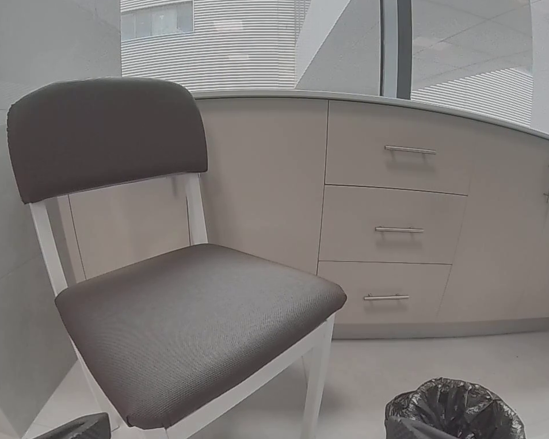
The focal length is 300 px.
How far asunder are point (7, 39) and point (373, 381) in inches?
54.72

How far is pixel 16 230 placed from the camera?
59.7cm

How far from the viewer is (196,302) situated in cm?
40.4

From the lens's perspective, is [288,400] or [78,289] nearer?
[78,289]

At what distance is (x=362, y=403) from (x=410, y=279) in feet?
1.354

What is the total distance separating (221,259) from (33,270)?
22.09 inches

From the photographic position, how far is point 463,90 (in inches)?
47.98

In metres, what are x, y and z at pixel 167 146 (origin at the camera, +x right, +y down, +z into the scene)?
(-0.213, -0.154, 0.585)

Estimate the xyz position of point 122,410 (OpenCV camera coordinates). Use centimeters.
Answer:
(-13.9, 17.3, 21.6)

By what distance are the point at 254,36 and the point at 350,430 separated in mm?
1445

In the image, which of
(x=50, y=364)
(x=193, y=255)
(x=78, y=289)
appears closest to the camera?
(x=78, y=289)

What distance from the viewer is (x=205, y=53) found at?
1.204m

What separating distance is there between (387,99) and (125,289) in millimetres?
754

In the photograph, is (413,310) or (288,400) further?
(413,310)

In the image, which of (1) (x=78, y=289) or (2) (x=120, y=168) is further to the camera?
(2) (x=120, y=168)

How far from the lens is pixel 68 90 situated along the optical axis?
0.424m

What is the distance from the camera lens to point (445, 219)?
2.809 ft

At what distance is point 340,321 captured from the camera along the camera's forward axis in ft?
3.097

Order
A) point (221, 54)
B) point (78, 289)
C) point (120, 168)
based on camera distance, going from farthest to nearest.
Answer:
1. point (221, 54)
2. point (120, 168)
3. point (78, 289)

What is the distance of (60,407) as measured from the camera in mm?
608

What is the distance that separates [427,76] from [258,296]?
4.178 ft

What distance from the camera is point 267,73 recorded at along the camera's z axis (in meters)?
1.239

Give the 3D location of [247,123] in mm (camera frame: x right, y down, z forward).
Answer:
(-66, -249, 772)
